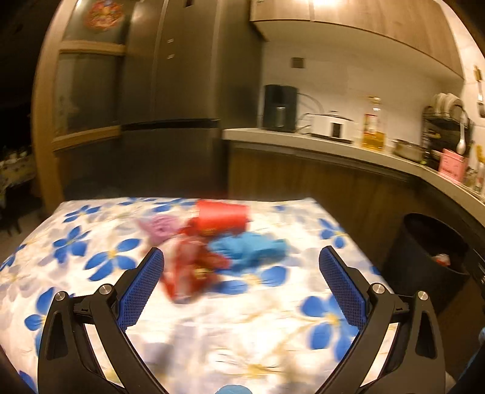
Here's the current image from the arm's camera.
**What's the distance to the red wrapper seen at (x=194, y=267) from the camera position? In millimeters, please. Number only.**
202

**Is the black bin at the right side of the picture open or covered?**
The black bin is open at the top.

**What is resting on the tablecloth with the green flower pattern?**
The flowers are mainly blue, not green; colourful crumpled items rest there.

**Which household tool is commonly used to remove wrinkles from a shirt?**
A clothes iron.

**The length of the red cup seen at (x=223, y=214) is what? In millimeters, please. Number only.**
83

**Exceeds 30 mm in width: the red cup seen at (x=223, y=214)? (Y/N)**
Y

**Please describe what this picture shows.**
The picture shows a kitchen in which a gripper is positioned before a table with a floral cloth and a small group of colourful, crumpled items on it, with a counter behind.

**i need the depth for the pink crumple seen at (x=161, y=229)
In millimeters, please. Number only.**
275

